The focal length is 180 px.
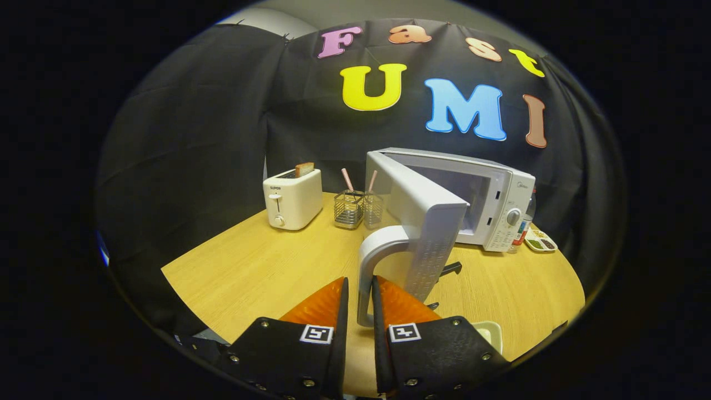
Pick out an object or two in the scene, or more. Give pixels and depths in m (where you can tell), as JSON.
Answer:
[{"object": "pale dish", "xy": [491, 333]}, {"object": "microwave door handle", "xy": [371, 261], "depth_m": 0.127}, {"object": "small compartment tray", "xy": [539, 241]}]

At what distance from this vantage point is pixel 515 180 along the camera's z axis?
0.288m

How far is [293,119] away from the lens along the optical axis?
0.807 metres

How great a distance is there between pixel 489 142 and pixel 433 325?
31.53 inches

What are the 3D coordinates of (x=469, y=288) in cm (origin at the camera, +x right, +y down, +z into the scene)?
(22.0, 18.9, 28.6)

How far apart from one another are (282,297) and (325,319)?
0.268 metres

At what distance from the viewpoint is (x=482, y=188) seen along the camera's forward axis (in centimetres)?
38.5

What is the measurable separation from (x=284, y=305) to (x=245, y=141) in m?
0.890

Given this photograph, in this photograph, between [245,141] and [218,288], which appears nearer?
[218,288]

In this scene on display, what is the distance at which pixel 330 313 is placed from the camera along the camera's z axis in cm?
8.7

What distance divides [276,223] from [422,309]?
506 mm

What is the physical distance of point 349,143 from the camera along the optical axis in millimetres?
791

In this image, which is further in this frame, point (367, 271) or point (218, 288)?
point (218, 288)

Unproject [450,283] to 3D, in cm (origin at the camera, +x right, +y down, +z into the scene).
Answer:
(18.3, 17.7, 30.9)

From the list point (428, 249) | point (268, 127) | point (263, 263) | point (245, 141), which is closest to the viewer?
point (428, 249)

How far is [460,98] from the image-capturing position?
0.540m

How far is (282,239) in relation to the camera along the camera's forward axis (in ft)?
1.564

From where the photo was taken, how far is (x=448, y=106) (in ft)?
1.900
